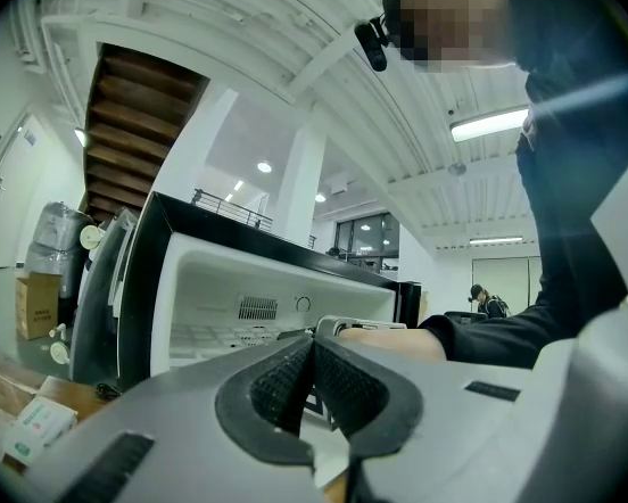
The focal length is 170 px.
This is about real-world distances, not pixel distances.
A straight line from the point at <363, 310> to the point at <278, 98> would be 173.4 cm long.
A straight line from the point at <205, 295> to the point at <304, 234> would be 98.6 cm long.
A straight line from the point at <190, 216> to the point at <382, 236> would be 524.9 cm long.
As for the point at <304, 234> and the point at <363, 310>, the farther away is the point at <304, 234>.
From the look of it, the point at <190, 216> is 10.0 cm from the camera.
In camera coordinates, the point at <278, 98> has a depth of 118.7 cm.
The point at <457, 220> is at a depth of 298.3 cm.
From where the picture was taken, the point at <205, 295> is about 27.5 cm away.
